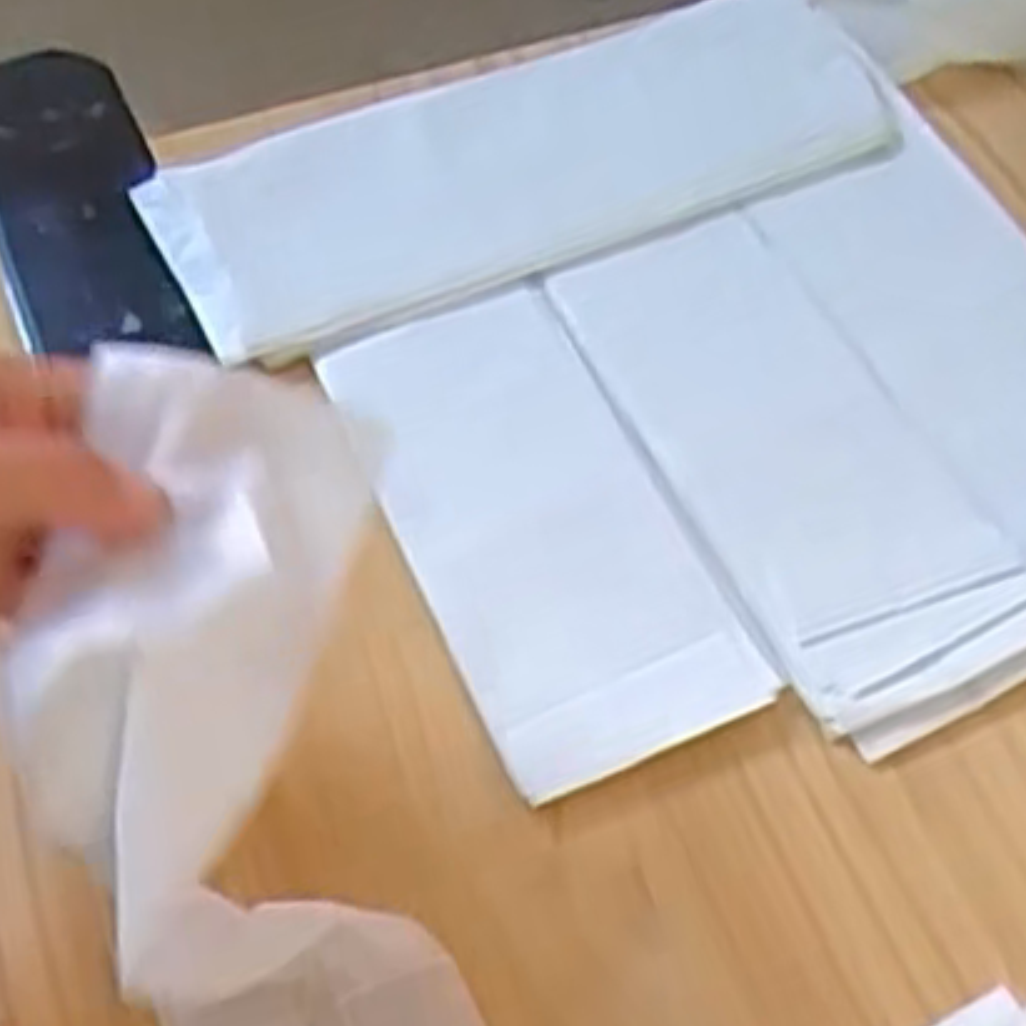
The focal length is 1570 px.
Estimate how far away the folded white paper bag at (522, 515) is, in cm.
47.4
